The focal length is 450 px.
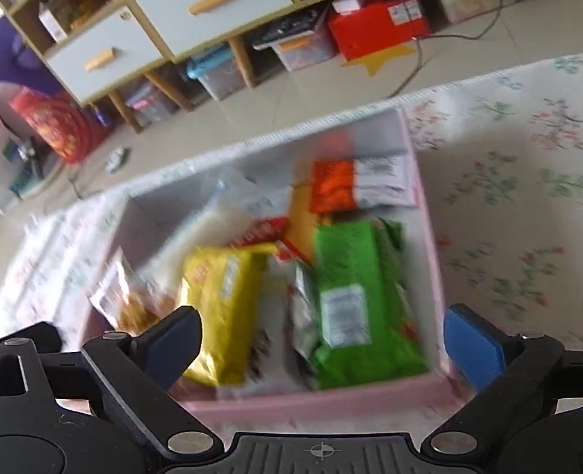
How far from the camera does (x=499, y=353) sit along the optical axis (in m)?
0.090

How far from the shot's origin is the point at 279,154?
0.339 metres

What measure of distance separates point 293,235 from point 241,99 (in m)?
0.964

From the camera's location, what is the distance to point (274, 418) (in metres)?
0.224

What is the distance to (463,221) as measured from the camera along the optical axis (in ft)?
0.882

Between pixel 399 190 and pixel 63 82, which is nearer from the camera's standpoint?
pixel 399 190

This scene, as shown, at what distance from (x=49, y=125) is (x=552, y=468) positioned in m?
1.648

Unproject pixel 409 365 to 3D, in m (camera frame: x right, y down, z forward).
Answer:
(0.055, 0.062, 0.202)

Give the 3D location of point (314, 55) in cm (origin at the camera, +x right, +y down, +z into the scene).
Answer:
(5.3, -46.3, 107.9)

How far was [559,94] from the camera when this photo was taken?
11.20 inches

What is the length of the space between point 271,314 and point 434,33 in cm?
94.4

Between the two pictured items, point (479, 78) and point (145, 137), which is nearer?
point (479, 78)

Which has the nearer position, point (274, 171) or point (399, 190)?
point (399, 190)

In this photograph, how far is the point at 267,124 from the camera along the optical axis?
1.048m

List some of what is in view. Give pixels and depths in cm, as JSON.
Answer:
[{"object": "orange-and-white packet", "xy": [358, 183], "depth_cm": 30.6}, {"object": "yellow packet", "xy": [220, 305], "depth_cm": 23.7}, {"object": "pink box", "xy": [323, 405], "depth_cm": 20.3}, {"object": "green packet", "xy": [358, 300], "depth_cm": 22.0}]

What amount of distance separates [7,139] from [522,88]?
186.8 cm

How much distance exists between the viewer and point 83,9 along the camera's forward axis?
3.590 feet

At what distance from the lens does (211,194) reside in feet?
1.223
